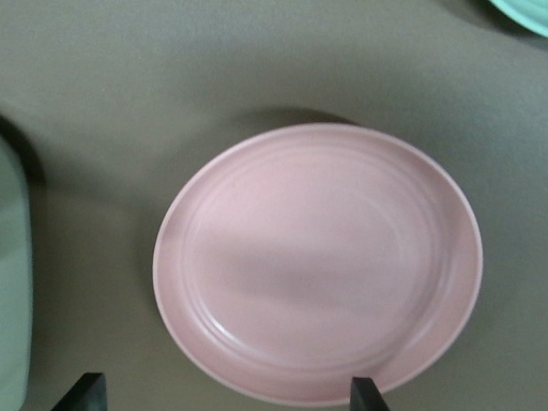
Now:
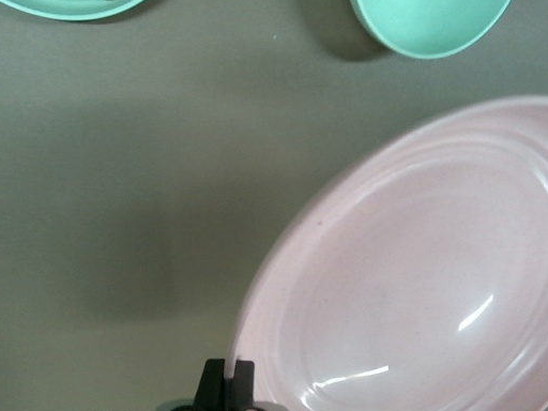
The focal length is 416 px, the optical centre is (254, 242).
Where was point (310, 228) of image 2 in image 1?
moved
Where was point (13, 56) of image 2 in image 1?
[401, 47]
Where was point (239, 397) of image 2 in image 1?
on the gripper
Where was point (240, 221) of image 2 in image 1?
[523, 346]
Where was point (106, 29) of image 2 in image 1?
[541, 58]
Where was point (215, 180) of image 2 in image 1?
[531, 291]
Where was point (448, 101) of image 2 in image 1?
out of view
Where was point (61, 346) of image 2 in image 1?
[226, 396]
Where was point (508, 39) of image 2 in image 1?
out of view
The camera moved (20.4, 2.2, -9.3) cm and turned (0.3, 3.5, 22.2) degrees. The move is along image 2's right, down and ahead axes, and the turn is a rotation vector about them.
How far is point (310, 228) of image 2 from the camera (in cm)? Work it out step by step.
In image 1: it moved, so can't triangulate
Depth ~ 13.9 cm
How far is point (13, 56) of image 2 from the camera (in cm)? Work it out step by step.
In image 1: (401, 47)
Lens distortion: small
With the camera's turn undone = (401, 47) rotated by (-0.3, -3.5, -22.2) degrees = (291, 17)
Disparity in x = 291 - 13 = 278 px
Pixels from centre = 291 - 254 = 37 px
Depth = (focal length * move right - pixels from centre * move ahead) / disparity = (416 * 20.4 - 37 * (-9.3)) / 278 = (8486.4 - (-344.1)) / 278 = 8830.5 / 278 = 31.8 cm
